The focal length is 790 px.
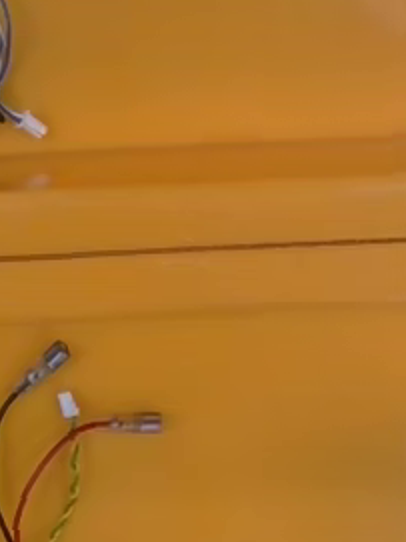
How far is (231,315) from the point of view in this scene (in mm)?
257

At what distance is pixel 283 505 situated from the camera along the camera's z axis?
0.893 ft

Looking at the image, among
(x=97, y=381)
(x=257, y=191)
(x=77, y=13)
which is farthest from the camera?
(x=97, y=381)

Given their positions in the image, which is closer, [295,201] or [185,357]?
[295,201]

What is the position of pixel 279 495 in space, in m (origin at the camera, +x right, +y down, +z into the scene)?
(0.025, 0.076, 0.271)

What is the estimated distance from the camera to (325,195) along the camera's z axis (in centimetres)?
18.7

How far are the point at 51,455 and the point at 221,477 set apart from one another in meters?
0.058

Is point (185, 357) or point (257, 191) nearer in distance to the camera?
point (257, 191)

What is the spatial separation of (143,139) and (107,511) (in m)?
0.126

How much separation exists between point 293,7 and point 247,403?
0.123 metres

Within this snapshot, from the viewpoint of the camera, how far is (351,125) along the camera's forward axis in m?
0.248

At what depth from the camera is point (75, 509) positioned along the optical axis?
0.266 m

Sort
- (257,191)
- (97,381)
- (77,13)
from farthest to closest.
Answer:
1. (97,381)
2. (77,13)
3. (257,191)

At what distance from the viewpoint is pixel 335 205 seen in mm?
188

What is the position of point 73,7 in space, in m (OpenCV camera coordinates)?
(-0.038, -0.078, 0.233)

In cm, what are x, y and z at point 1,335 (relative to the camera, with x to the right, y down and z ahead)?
(-6.6, 2.1, 25.1)

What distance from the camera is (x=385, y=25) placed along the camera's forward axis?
0.797 feet

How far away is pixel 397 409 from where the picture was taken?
0.880ft

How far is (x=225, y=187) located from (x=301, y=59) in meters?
0.075

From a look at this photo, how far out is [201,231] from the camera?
0.612 feet

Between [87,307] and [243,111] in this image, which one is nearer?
[87,307]

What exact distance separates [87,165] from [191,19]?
0.053m

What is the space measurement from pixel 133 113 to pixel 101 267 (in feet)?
0.237
